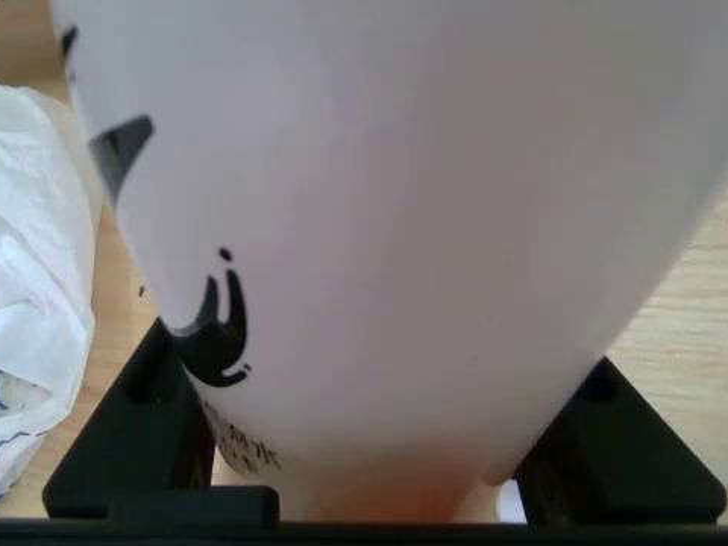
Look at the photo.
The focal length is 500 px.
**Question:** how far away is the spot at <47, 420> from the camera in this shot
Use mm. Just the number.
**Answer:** 230

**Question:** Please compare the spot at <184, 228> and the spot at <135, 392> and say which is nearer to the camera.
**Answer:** spot at <184, 228>

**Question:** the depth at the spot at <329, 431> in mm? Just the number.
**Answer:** 68

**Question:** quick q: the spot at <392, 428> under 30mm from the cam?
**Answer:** no

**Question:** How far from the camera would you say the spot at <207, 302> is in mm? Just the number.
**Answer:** 59

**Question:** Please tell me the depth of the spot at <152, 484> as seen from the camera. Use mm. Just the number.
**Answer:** 65

